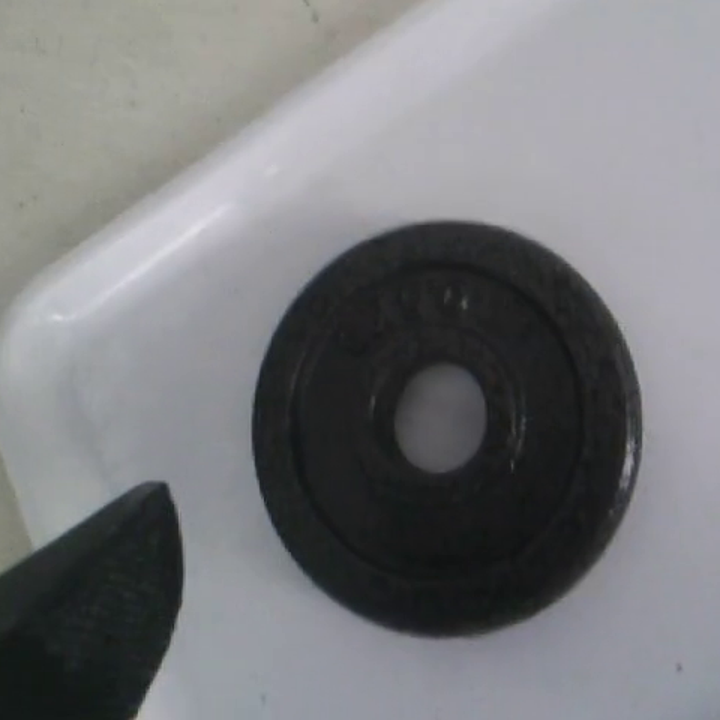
1. How much more forward travel do the fingers need to be level with the matte-black round plate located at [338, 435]? Roughly is fine. Answer in a sentence.
Along the tool axis, the matte-black round plate sits beyond the tool tip by 0.05 m.
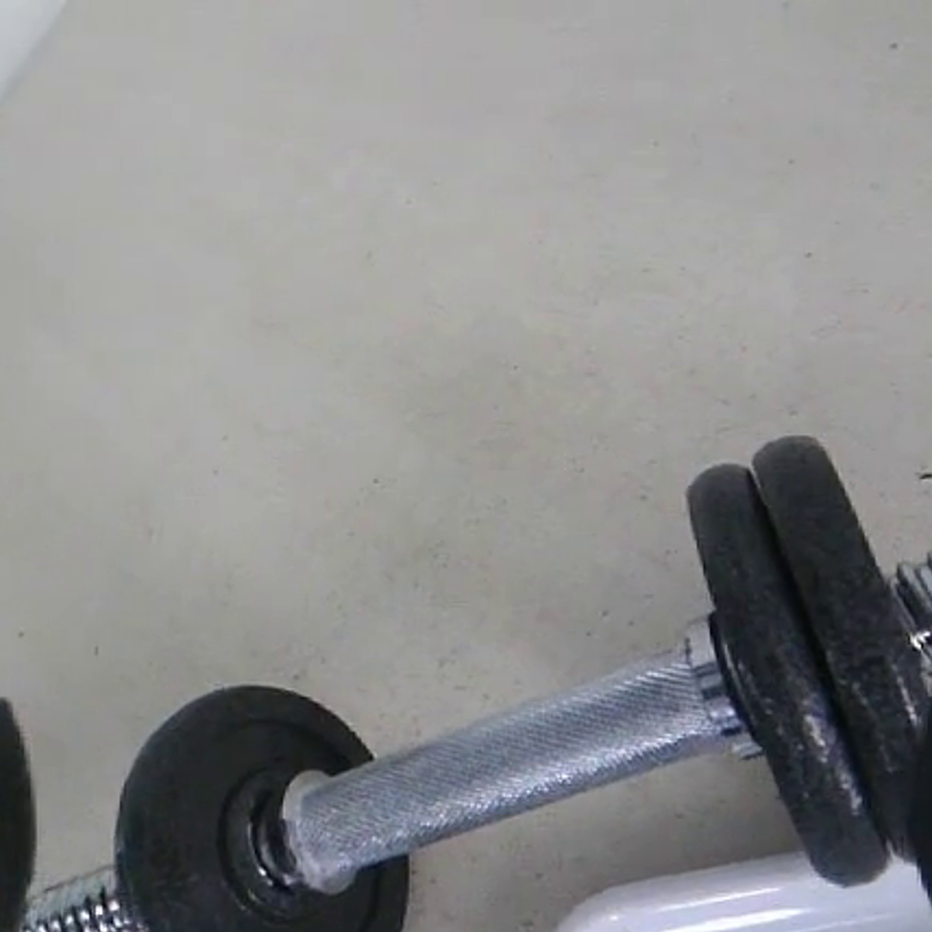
2. How much more forward travel do the fingers need to be level with the bar located at [495, 763]? Roughly is fine. Answer in a sentence.
Along the tool axis, the bar located at [495, 763] sits beyond the tool tip by 0.08 m.
